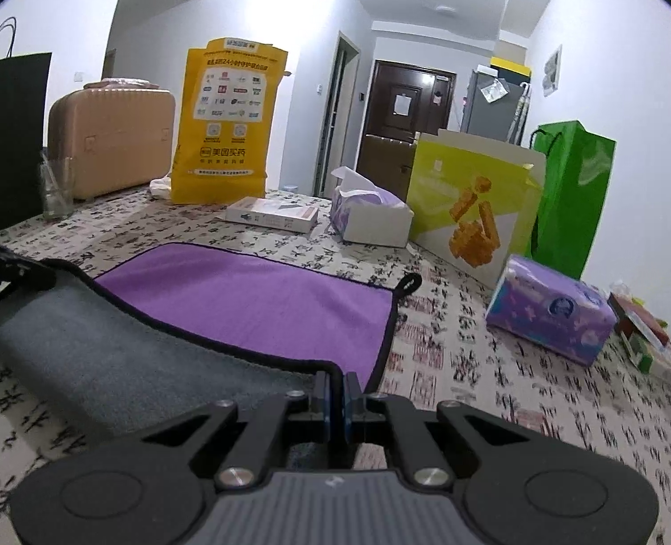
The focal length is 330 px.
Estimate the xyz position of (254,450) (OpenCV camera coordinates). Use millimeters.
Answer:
(-17, 37, 61)

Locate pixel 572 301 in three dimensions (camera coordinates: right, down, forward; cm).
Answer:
(23.2, 2.3, 26.3)

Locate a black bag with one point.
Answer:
(10, 136)

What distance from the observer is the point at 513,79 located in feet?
7.808

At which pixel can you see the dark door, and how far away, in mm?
(406, 110), 4323 mm

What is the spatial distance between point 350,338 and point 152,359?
150 mm

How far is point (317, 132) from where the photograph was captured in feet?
11.114

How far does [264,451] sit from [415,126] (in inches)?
195.12

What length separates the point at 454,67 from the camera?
149.90 inches

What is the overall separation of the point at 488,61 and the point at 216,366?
504.3 centimetres

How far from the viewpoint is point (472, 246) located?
1.432ft

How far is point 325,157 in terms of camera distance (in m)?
3.761

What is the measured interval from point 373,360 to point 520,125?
122.61 inches

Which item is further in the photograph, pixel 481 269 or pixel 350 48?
pixel 350 48

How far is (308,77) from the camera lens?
2779 mm

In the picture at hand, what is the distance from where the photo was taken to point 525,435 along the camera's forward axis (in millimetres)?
62

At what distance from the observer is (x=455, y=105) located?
4.045 m

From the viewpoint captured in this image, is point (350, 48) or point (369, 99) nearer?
point (350, 48)

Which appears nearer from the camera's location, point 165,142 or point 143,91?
point 143,91
